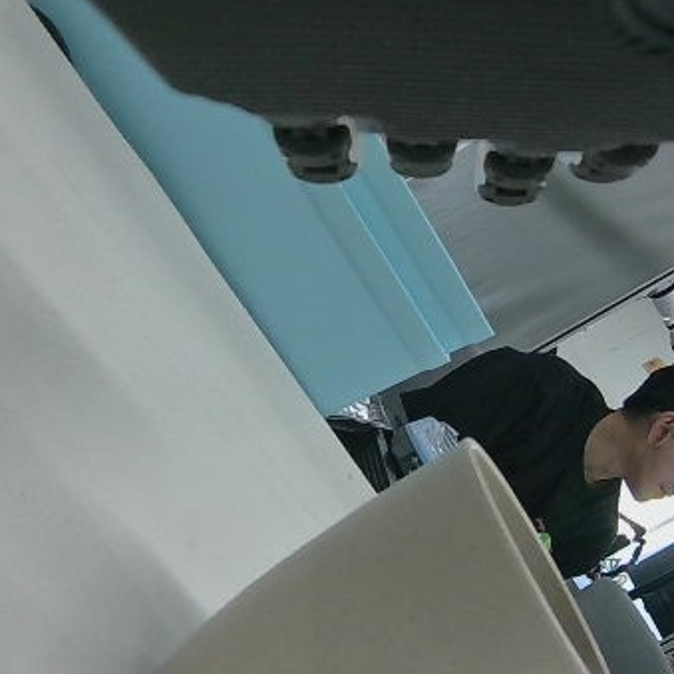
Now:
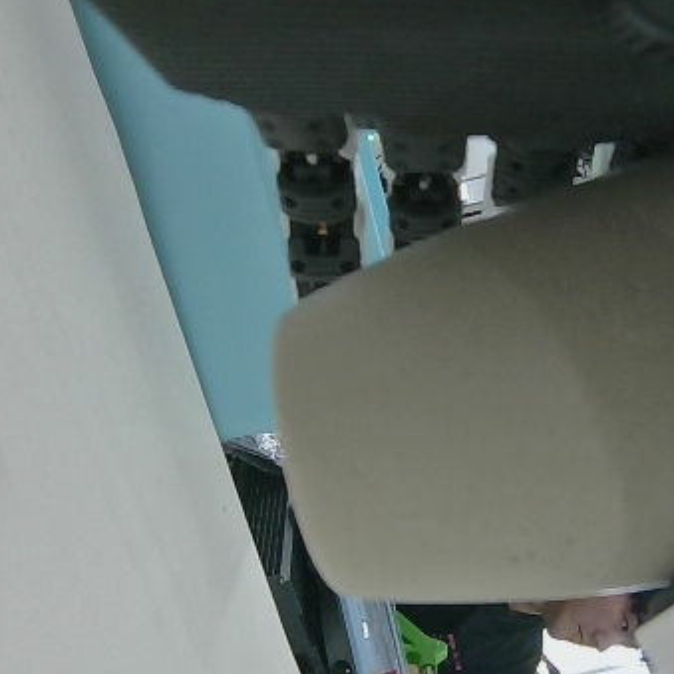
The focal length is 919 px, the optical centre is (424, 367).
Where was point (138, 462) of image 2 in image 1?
[278, 460]
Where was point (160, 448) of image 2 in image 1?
[287, 442]
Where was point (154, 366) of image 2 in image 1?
[256, 373]
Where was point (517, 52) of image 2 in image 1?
on the gripper
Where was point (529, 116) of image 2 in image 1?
on the gripper
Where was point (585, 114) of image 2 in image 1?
on the gripper
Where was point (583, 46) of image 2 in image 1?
on the gripper
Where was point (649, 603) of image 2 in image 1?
on the gripper
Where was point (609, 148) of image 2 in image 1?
out of view
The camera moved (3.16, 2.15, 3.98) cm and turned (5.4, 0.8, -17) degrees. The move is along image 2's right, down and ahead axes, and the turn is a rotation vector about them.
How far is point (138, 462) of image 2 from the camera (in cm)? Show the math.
Match in image 1: (278, 460)
Lens distortion: small
Corrected for the turn = (278, 460) rotated by (-5.4, -0.8, 17) degrees = (229, 498)
Shift in x = 229 − 138 = 91 px
Pixels from centre = 229 − 424 = -195 px
Depth = (focal length × move right − pixels from centre × move ahead) / shift = (919 × 3.16 − (-195) × 3.98) / 91 = (2904.04 − (-776.1)) / 91 = 3680.14 / 91 = 40.4 cm
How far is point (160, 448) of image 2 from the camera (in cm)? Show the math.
Match in image 1: (287, 442)
Lens distortion: small
Corrected for the turn = (287, 442) rotated by (-5.4, -0.8, 17) degrees = (244, 483)
Shift in x = 244 − 160 = 84 px
Pixels from centre = 244 − 424 = -180 px
Depth = (focal length × move right − pixels from centre × move ahead) / shift = (919 × 3.16 − (-180) × 3.98) / 84 = (2904.04 − (-716.4)) / 84 = 3620.44 / 84 = 43.1 cm
